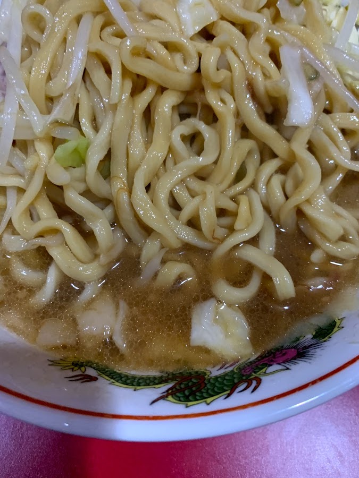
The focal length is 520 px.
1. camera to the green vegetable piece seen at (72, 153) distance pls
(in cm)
21.0 cm.
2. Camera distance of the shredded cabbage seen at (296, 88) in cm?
20.7 cm.
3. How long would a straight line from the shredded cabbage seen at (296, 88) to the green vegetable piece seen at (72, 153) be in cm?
9.3 cm.
